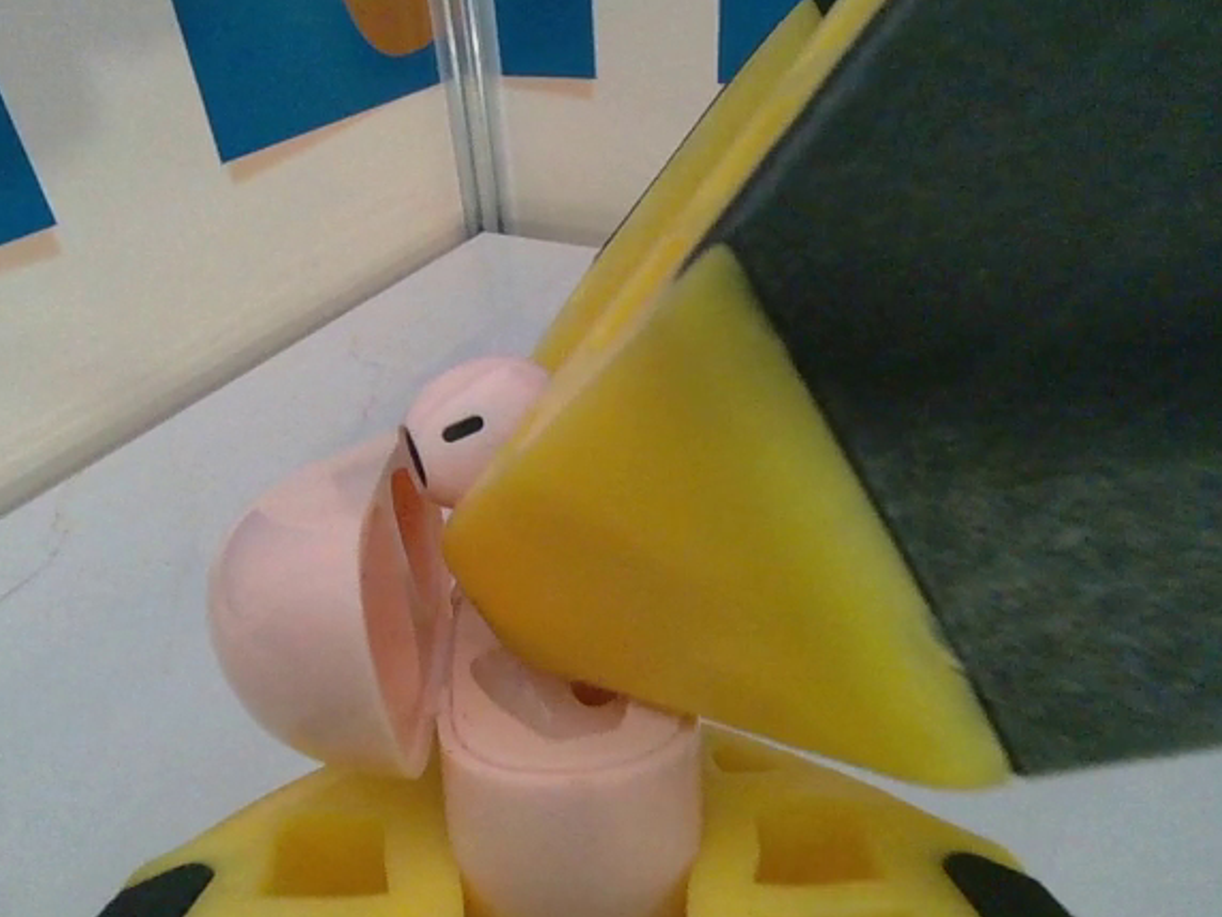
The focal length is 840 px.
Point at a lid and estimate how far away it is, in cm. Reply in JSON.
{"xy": [330, 593], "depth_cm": 5.7}
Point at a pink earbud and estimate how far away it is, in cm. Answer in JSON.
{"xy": [462, 417], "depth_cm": 7.4}
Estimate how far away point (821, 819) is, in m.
0.069
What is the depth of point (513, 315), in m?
0.641
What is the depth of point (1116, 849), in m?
0.273
